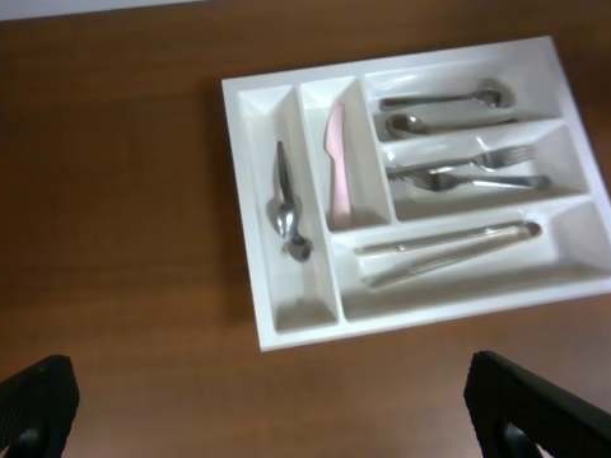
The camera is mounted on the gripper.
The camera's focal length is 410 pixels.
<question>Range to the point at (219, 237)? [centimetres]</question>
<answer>51.7 centimetres</answer>
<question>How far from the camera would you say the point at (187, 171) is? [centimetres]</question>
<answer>53.3 centimetres</answer>
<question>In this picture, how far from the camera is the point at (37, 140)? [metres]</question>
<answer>0.527 metres</answer>
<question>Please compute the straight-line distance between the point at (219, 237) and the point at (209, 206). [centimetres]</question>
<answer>4.3 centimetres</answer>
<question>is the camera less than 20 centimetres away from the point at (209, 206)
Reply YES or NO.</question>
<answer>NO</answer>
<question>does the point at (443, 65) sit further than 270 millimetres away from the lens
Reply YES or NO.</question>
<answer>YES</answer>
